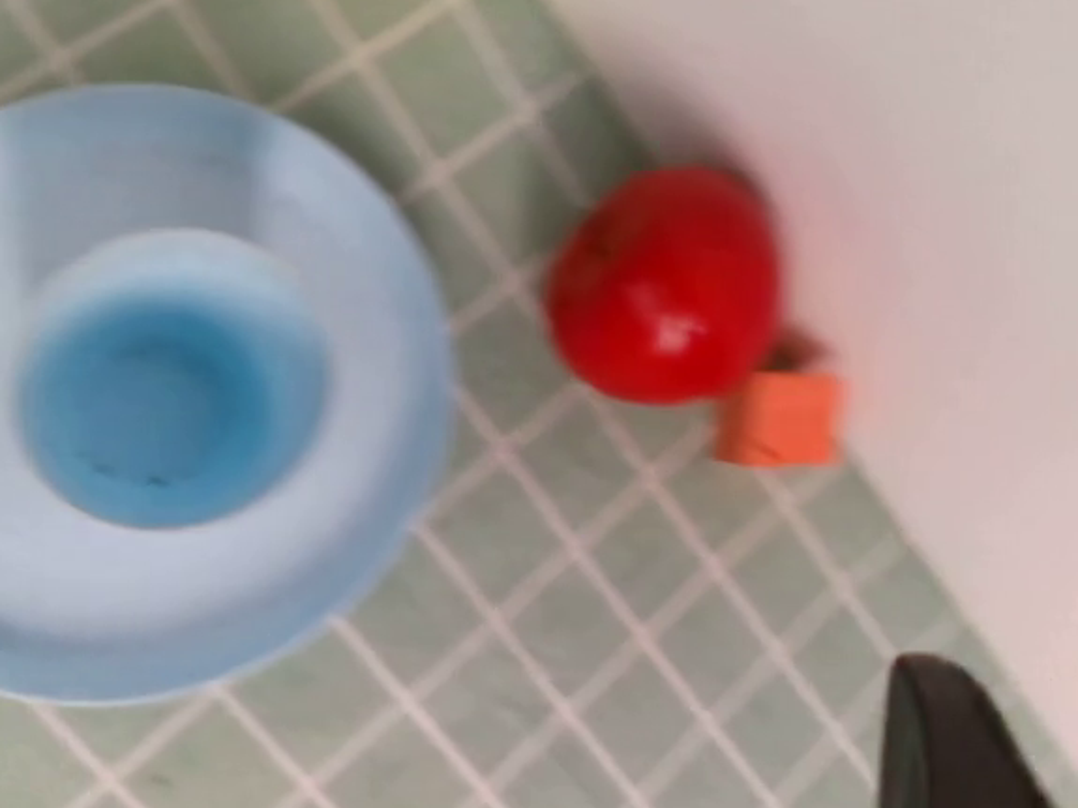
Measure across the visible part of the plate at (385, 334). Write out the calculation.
True span ≈ 19.4 cm
Edges: (227, 98), (227, 675)
Span in the image = 675 − 98 = 577 px
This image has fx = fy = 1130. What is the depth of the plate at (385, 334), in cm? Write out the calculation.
Distance from the camera = focal length × true span ÷ span in the image = 1130 × 19.4 ÷ 577 = 38.0 cm
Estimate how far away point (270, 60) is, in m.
0.401
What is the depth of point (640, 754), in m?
0.456
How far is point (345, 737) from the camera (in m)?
0.402
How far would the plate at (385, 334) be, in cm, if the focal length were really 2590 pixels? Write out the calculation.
Distance from the camera = focal length × true span ÷ span in the image = 2590 × 19.4 ÷ 577 = 87.1 cm
